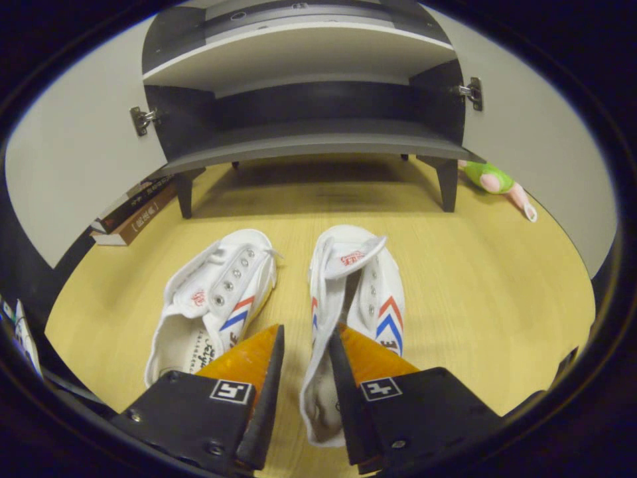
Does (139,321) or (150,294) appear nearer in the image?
(139,321)

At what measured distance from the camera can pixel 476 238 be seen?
0.263m

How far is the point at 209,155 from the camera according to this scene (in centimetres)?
25.3

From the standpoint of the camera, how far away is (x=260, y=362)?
0.295 ft

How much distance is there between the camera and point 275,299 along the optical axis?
0.214 metres

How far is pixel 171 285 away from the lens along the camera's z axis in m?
0.126

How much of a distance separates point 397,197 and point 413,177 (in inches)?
4.39

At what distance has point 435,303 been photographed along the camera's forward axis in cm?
19.4

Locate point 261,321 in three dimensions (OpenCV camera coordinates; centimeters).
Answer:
(-5.6, 9.5, 19.4)

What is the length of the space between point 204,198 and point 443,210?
18.31 inches

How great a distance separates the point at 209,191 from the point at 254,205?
157 millimetres

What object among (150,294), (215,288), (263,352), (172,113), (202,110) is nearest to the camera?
(263,352)

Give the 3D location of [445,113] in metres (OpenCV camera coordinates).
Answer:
(0.217, -0.235, 0.242)

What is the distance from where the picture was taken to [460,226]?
0.935 feet

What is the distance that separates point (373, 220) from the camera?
0.306 m

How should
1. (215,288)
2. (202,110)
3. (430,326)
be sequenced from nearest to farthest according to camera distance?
1. (215,288)
2. (430,326)
3. (202,110)

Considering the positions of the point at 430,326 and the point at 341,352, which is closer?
the point at 341,352

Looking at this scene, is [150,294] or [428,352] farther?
[150,294]

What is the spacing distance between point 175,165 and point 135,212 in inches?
7.59

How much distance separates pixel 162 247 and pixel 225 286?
235 millimetres

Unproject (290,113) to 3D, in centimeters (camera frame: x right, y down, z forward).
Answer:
(-5.7, -33.7, 41.8)

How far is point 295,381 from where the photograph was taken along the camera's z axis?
14.5 cm

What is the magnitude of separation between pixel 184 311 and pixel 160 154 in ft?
0.929
